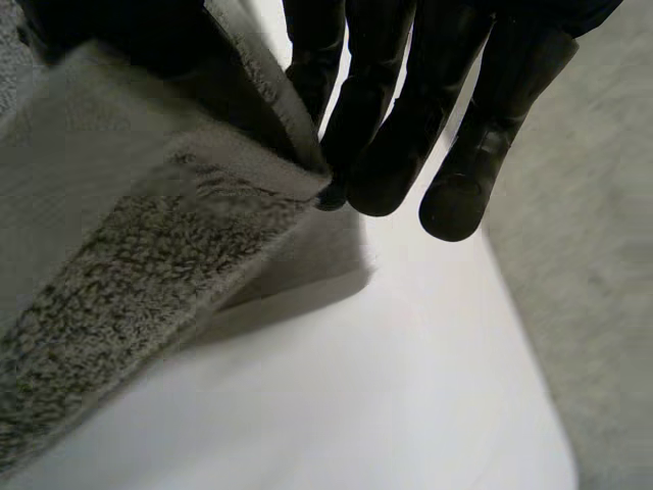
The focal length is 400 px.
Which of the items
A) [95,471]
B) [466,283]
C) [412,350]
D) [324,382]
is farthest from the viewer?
[466,283]

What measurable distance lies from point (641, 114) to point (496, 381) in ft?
1.111

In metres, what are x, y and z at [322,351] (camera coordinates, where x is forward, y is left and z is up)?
(0.265, 0.000, -0.073)

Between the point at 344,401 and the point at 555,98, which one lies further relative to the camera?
the point at 555,98

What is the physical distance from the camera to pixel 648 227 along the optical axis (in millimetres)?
451

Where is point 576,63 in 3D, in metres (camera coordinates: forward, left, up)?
(0.481, -0.307, 0.215)

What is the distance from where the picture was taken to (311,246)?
292mm

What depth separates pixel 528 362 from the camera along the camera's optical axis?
521 mm

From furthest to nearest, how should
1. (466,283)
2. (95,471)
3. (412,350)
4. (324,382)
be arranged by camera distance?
1. (466,283)
2. (412,350)
3. (324,382)
4. (95,471)

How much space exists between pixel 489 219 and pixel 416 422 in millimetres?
348

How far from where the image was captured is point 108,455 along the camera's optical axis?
6.35 inches

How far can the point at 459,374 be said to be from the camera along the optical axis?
382 millimetres

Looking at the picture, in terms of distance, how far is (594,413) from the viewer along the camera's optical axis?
0.503m

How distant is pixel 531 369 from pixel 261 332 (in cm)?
43.6

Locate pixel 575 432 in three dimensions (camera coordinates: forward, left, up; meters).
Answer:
(0.518, -0.329, -0.248)

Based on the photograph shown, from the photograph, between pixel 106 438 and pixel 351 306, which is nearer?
pixel 106 438

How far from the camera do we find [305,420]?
23.7cm

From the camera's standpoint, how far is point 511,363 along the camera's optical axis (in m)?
0.480

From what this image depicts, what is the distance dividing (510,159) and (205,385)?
495 millimetres

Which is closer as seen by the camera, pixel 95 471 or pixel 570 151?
pixel 95 471

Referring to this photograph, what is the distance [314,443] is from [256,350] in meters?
0.066

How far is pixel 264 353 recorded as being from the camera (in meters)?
0.233

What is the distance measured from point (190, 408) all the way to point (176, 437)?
0.045ft
